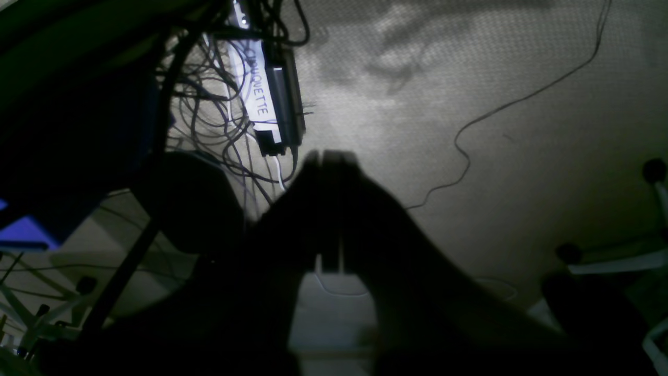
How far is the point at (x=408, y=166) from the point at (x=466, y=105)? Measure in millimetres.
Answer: ~186 mm
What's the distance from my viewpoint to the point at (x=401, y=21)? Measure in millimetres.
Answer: ~510 mm
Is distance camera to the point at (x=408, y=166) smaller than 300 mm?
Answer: No
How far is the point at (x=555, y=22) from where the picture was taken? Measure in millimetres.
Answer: ~508 mm
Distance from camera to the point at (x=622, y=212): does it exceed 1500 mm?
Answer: No
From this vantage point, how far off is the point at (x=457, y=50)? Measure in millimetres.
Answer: ~541 mm
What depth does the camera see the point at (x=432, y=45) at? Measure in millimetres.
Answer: ~535 mm
